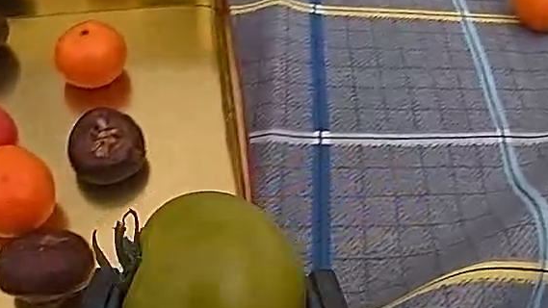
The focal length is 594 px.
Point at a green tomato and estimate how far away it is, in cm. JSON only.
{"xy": [214, 288], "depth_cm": 9.7}
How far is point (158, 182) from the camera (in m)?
0.283
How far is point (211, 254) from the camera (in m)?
0.099
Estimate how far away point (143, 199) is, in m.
0.276
